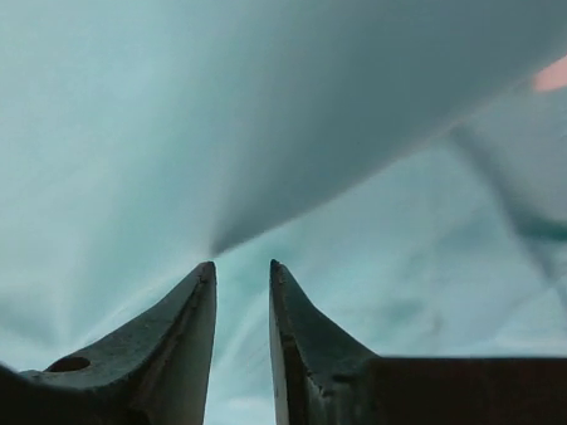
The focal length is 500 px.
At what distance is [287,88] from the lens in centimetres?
16.4

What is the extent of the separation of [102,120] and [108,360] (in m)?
0.110

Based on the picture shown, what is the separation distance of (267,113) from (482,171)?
8.3 centimetres

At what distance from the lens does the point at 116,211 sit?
0.611ft

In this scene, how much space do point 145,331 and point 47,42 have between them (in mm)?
107

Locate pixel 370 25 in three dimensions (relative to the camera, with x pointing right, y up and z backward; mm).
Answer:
(27, 58, -154)

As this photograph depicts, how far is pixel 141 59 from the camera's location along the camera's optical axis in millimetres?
155

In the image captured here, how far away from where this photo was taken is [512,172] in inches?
7.40

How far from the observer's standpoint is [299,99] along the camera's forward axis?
16.6 centimetres

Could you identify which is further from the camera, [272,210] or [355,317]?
[355,317]

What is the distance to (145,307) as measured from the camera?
215mm

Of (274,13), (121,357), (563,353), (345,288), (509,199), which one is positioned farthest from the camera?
(563,353)

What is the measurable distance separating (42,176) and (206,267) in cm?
7.7

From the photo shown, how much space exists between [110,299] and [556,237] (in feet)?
0.622

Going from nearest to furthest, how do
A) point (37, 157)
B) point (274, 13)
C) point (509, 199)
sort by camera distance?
point (274, 13) < point (37, 157) < point (509, 199)

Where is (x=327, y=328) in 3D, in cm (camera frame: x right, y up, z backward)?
(0.8, -2.2, -9.6)

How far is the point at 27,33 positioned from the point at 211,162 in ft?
0.234

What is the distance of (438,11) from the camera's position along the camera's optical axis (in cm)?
15.2

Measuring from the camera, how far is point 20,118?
16.3 centimetres

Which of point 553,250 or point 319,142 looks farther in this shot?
point 553,250

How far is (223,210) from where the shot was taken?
0.620ft

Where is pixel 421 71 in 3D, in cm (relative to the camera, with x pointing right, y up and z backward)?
(4.5, 4.6, -16.3)
